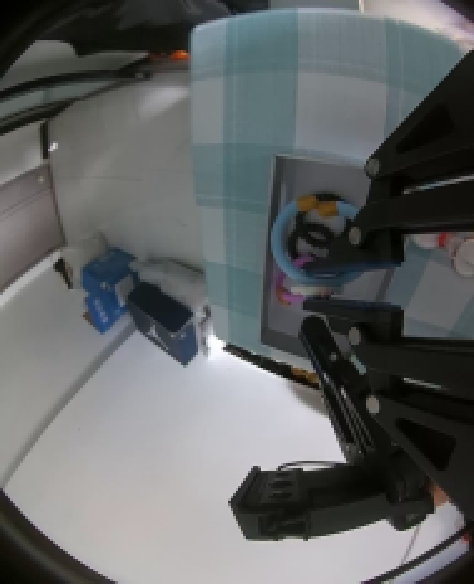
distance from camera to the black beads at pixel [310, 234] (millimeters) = 196
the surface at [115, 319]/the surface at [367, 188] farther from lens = surface at [115, 319]
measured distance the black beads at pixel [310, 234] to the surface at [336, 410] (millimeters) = 153
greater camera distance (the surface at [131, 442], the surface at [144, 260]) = surface at [144, 260]
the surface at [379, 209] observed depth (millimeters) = 61
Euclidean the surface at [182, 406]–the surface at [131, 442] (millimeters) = 294
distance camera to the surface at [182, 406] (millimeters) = 836
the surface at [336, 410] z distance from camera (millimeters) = 152
